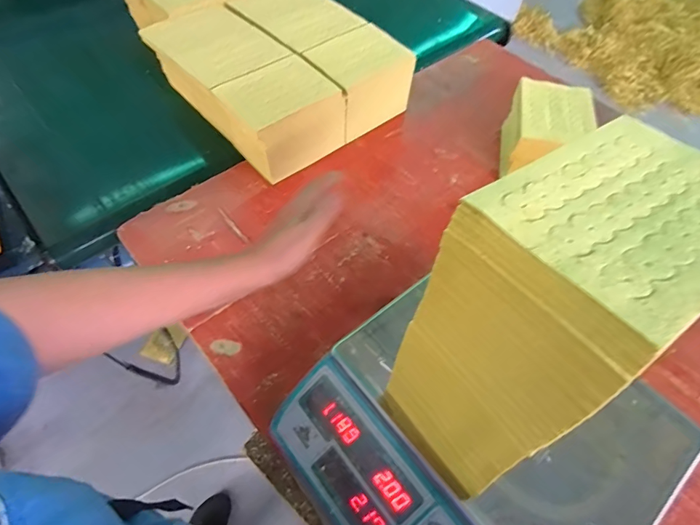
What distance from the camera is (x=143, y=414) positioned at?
127.9cm

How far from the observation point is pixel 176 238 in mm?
619

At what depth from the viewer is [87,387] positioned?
4.157 ft

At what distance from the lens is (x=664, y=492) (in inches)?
14.19

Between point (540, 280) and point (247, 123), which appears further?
point (247, 123)

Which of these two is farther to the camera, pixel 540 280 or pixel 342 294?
pixel 342 294

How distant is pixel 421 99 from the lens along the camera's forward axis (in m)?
0.841

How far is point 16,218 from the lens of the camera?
600 mm

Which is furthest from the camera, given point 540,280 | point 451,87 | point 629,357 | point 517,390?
point 451,87

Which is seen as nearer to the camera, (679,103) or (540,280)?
(540,280)

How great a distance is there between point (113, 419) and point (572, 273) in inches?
56.19

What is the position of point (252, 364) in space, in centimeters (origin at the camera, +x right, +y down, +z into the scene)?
(-12.3, 12.8, 51.7)

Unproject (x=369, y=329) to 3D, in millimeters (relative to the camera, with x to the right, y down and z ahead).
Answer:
(26, 91, 556)

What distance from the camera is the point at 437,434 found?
355 millimetres

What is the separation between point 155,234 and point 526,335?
558 millimetres

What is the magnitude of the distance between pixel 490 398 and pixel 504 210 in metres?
0.133

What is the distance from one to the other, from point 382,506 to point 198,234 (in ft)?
1.467

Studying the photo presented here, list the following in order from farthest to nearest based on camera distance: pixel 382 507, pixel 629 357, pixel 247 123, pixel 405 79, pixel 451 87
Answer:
pixel 451 87, pixel 405 79, pixel 247 123, pixel 382 507, pixel 629 357

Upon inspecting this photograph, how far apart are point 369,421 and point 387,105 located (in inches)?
21.96

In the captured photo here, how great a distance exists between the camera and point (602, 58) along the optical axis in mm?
2337

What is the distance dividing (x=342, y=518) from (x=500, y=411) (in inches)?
8.63

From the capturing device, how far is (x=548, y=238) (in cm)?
21.6

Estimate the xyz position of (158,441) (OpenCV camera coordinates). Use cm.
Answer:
(-58.4, 54.2, 125.0)
